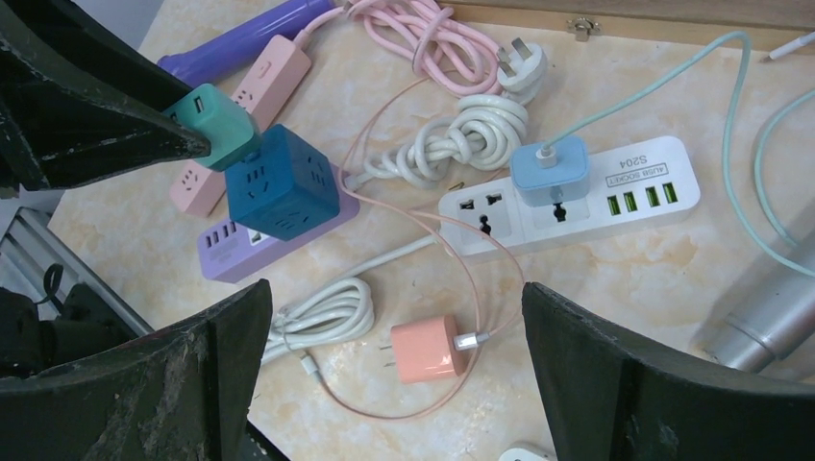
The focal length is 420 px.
From the camera's view, relative to the blue plug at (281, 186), the power strip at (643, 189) is on the right.
For horizontal centring in the image, the purple cylinder has to move to the right.
Distance to the camera of the purple cylinder, compared with the blue plug: farther.
Along the camera's depth axis, the power strip relative to the purple cylinder is closer.
Toward the blue plug, the purple cylinder must move in the image in this vertical direction: down.
Sliding the purple cylinder over to the power strip would move it in the image in this vertical direction: down.
